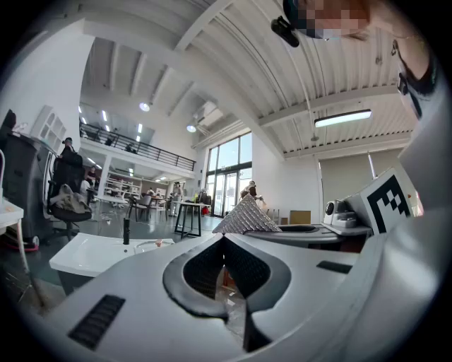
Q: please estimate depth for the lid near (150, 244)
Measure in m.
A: 0.59 meters from the camera.
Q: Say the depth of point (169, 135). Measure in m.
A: Point (169, 135) sits about 6.25 meters away.
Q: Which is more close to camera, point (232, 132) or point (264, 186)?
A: Pretty sure it's point (264, 186).
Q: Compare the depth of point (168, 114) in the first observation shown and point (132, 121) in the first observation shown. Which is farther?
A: My answer is point (168, 114) in the first observation shown.
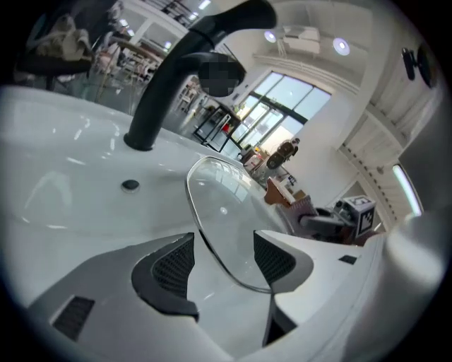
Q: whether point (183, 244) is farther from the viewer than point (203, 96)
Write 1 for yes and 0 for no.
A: 0
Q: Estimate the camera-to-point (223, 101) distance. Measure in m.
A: About 5.22 meters from the camera.
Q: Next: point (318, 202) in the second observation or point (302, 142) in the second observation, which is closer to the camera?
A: Point (318, 202) in the second observation, I think.
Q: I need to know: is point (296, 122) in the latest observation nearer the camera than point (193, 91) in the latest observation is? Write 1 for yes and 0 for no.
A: 0
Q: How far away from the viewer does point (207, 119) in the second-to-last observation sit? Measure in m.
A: Roughly 5.41 meters.
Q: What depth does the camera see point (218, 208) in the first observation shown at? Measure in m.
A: 5.52 meters or so.
